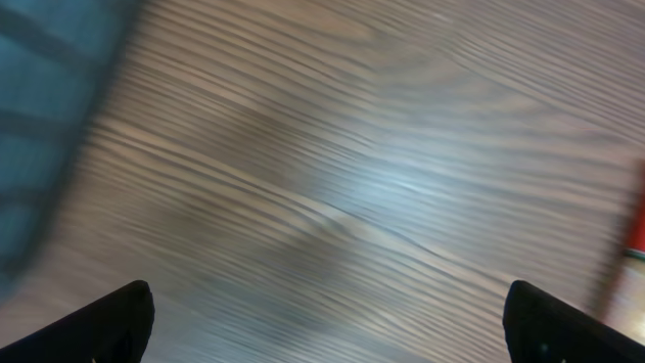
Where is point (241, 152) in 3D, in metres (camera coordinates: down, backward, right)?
(-0.019, -0.221, -0.054)

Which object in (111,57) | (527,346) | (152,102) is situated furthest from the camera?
(152,102)

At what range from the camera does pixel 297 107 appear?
22.4 centimetres

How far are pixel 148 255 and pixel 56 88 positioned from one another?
0.111m

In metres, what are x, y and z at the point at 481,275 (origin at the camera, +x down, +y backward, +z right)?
(0.064, -0.224, 0.109)

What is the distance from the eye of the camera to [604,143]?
230 millimetres

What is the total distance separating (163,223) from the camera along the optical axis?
0.218 m

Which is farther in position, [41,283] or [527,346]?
[41,283]

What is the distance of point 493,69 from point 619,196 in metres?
0.126

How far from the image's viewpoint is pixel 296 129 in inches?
8.79

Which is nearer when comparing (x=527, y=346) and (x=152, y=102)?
(x=527, y=346)

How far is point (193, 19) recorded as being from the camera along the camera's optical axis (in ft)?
0.733

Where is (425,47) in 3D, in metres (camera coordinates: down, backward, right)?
(-0.092, -0.228, 0.071)

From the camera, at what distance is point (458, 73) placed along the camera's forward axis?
228mm

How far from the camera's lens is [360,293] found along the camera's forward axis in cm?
22.1

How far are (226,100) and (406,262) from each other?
0.162 m

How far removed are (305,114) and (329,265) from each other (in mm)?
102

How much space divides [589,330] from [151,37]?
263mm

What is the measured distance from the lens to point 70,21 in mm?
148

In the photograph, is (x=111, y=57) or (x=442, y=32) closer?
(x=111, y=57)

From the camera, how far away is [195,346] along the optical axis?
0.216 meters

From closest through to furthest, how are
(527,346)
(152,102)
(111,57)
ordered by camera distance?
1. (527,346)
2. (111,57)
3. (152,102)

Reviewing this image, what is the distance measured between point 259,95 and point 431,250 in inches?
6.14
